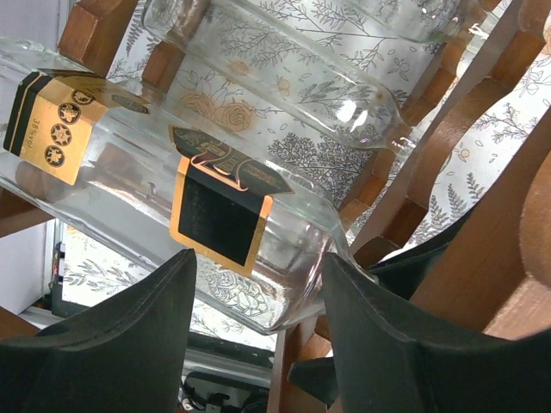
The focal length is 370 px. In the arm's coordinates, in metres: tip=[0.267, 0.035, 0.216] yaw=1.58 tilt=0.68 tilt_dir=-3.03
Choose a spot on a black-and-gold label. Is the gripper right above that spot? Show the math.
Black-and-gold label: pixel (65, 98)
Spot straight below the gripper: (263, 248)
Gap right in the image ≈ -0.087 m
Gap up in the image ≈ 0.064 m
Image right, in the arm's axes = (cos(yaw), sin(yaw)) = (cos(1.58), sin(1.58)) = (-0.009, 1.000)
Image up, in the arm's axes = (-sin(yaw), cos(yaw)) = (-1.000, -0.009)
Move = gap right × image right + gap up × image up = -0.087 × (-0.009, 1.000) + 0.064 × (-1.000, -0.009) = (-0.063, -0.088) m
Goal = tip + move = (0.267, 0.035) + (-0.063, -0.088) = (0.204, -0.053) m
Length of the move = √((-0.063)² + (-0.088)²) = 0.108 m
Lined up (within 0.02 m)? 0.108 ≥ 0.02, so no
